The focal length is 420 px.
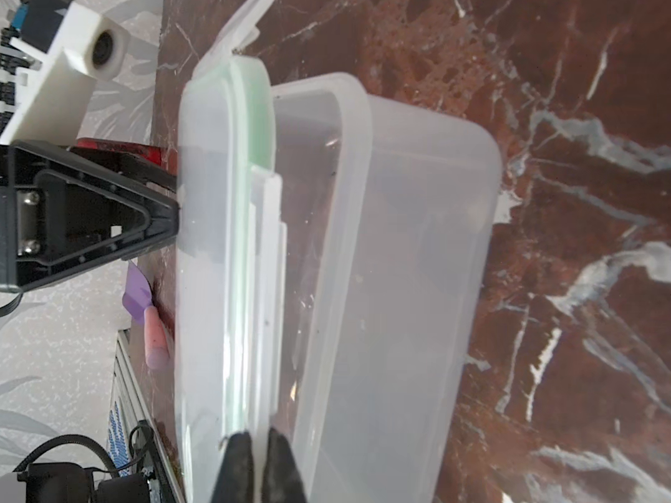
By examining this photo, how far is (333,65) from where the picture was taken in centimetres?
25.1

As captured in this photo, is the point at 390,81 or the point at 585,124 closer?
the point at 585,124

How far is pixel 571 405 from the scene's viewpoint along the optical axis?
158 mm

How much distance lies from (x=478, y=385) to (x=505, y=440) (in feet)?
0.061

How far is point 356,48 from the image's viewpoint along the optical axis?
0.235m

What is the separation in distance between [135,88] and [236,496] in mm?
693

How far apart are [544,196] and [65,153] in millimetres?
199

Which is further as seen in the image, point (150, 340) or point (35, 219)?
point (150, 340)

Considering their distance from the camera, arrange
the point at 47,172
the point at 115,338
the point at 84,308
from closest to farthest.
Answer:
1. the point at 47,172
2. the point at 84,308
3. the point at 115,338

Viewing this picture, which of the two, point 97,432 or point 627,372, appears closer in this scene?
point 627,372

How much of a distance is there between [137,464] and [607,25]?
0.595 meters

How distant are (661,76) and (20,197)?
0.771 ft

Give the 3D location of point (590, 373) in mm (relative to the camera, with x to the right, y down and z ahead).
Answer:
(77, 35, 154)

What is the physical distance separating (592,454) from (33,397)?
799 mm

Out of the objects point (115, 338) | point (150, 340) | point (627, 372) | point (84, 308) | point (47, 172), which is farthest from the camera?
point (115, 338)

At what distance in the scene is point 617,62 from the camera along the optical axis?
0.146 m

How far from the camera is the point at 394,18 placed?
0.214 metres

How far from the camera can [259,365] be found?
0.090 m

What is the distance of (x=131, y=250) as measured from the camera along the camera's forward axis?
181 mm

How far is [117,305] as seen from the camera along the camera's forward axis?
706mm

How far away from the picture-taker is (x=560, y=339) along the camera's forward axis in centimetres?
16.0

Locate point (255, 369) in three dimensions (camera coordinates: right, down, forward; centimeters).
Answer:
(-1.7, 2.3, 9.0)

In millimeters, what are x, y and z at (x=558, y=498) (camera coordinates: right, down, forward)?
(70, 74, 162)
